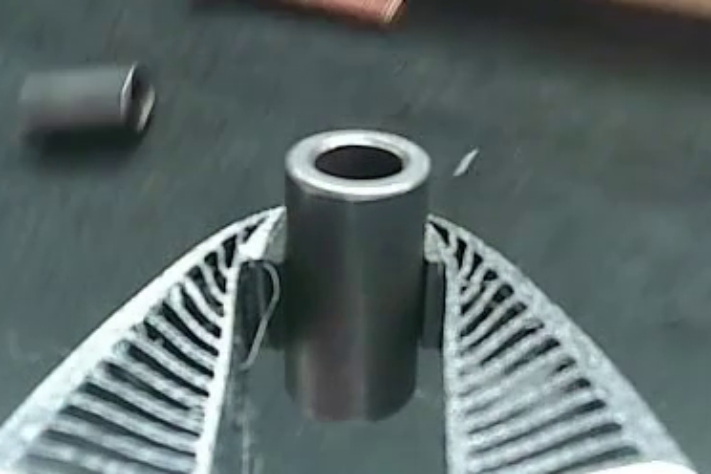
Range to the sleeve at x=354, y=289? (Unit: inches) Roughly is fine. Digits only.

5

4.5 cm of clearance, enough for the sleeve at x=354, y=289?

Yes

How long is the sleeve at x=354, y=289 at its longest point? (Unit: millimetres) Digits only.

42

